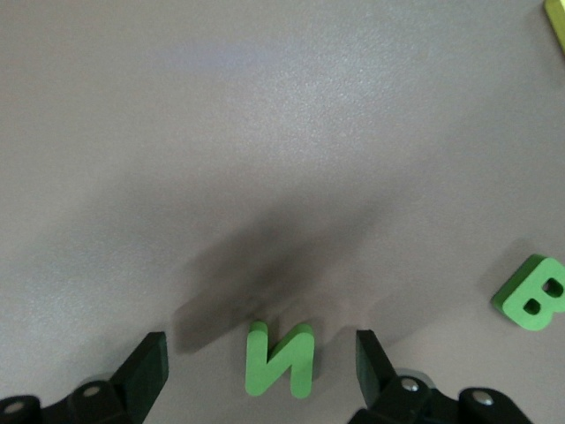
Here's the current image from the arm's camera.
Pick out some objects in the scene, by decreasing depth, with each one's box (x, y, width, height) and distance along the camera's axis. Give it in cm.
green foam letter: [245, 322, 69, 76], 14.9 cm
green foam letter: [492, 254, 73, 76], 14.6 cm

